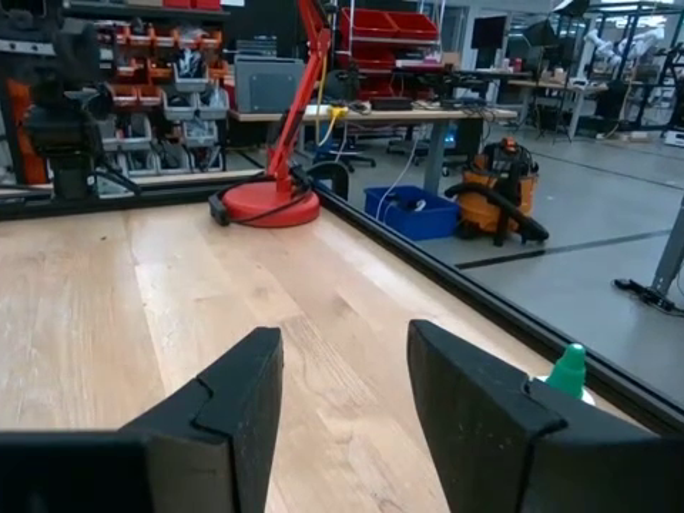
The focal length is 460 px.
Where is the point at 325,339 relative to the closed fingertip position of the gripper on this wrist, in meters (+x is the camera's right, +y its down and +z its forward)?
(-0.016, 0.054, 0.293)

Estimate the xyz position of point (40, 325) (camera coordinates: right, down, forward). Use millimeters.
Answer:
(-268, 61, 385)

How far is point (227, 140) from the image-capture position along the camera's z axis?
232.3cm

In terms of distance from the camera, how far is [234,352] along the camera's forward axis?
0.084 metres

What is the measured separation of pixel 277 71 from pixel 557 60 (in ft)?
12.452

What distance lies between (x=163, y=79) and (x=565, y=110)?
4658 mm

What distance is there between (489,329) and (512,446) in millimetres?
394

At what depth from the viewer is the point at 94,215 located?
25.19 inches

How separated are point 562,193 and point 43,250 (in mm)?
4339

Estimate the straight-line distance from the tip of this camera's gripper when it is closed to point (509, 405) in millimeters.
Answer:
48

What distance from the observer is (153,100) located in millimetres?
2157

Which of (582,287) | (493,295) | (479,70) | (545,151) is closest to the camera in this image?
(493,295)

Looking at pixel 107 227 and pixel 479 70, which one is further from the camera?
pixel 479 70

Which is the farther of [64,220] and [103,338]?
[64,220]

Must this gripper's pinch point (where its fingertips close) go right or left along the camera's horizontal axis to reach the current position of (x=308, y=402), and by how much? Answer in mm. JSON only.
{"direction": "left", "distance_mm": 25}

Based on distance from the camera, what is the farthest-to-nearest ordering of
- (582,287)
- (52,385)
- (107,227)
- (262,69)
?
(582,287), (262,69), (107,227), (52,385)

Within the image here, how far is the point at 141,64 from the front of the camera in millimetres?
2086

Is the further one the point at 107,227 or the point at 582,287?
the point at 582,287

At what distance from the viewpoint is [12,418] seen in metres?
0.288

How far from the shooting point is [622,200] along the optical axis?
4103 millimetres

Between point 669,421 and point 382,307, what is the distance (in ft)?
0.765

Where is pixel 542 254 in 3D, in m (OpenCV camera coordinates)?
(1.228, -0.013, 2.966)

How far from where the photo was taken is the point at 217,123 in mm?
2272

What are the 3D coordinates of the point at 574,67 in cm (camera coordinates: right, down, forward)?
(238.5, -194.7, 495.8)

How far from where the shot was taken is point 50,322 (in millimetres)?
391

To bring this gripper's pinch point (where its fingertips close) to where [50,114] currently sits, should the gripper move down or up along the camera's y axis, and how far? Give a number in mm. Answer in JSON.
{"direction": "up", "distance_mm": 207}

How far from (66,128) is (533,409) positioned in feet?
2.225
